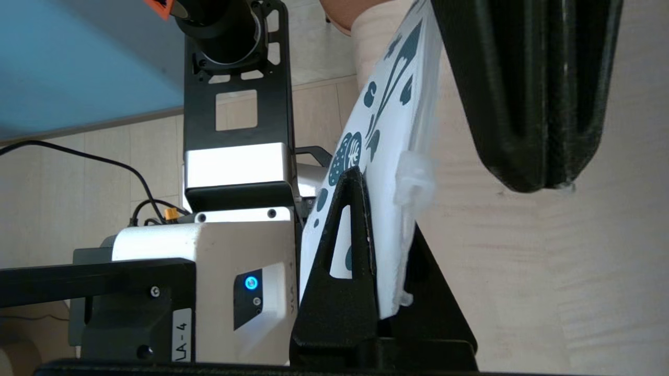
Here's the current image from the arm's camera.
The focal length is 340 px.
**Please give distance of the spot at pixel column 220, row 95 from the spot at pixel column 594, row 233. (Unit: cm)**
46.8cm

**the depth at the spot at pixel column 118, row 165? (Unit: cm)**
I'd estimate 135.0cm.

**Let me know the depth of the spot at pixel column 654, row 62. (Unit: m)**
0.276m from the camera.

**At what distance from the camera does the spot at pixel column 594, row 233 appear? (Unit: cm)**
I'd say 26.6cm.

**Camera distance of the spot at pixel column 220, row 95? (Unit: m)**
Roughly 0.488m from the viewpoint.

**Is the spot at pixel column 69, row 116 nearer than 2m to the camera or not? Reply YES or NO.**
YES

